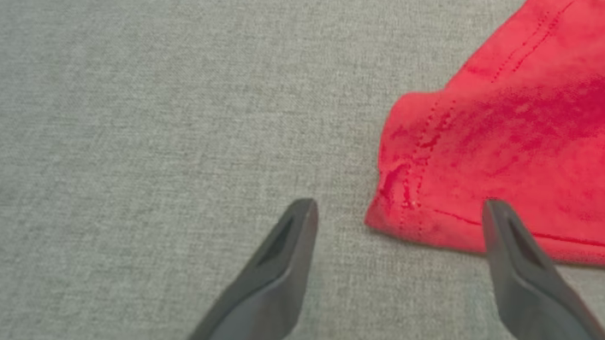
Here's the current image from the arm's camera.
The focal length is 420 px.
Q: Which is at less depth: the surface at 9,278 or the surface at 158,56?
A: The surface at 9,278
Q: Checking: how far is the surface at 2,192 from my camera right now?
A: Around 158 millimeters
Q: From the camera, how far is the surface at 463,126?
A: Around 129 millimeters
